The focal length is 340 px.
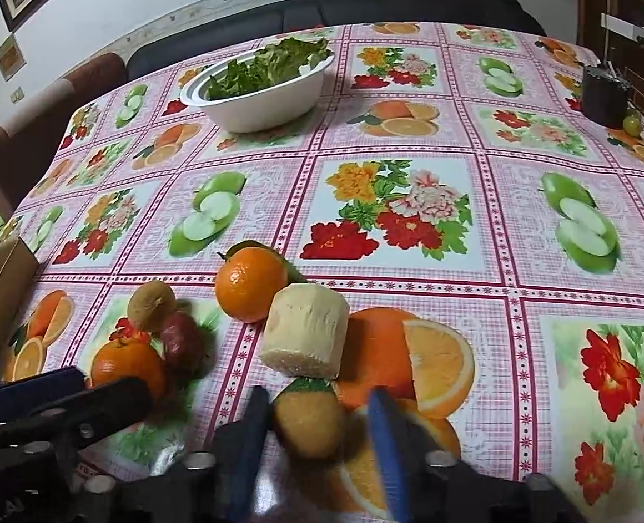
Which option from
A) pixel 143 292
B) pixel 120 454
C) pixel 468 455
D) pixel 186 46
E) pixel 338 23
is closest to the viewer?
pixel 468 455

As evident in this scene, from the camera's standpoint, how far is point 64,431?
0.07 metres

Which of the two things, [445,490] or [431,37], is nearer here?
[445,490]

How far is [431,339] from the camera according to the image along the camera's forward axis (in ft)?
0.45

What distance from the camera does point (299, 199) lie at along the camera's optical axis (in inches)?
8.54

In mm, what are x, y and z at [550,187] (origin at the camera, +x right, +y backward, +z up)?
(151, -188, 55)

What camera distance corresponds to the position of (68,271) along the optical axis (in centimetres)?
22.8

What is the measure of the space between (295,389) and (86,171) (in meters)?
0.41

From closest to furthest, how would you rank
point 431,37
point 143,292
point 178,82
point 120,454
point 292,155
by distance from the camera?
1. point 120,454
2. point 143,292
3. point 292,155
4. point 431,37
5. point 178,82

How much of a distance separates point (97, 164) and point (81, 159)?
7.5cm

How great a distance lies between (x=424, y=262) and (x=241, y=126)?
0.21m

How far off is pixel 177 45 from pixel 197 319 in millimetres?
1576

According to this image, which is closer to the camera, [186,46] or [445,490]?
[445,490]

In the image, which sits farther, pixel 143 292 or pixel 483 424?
pixel 143 292

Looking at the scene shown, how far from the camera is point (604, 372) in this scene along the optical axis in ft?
0.34

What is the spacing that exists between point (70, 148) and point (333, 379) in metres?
0.56

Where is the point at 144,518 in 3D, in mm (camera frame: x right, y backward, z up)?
(-42, -54, -58)

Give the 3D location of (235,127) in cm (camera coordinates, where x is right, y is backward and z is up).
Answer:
(-7.7, -28.7, 12.3)

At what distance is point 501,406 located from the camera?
0.359 ft

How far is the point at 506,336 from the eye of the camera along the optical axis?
0.13 m

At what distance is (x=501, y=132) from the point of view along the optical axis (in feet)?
0.79

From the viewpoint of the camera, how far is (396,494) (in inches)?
2.58

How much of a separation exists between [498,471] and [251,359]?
0.373 ft
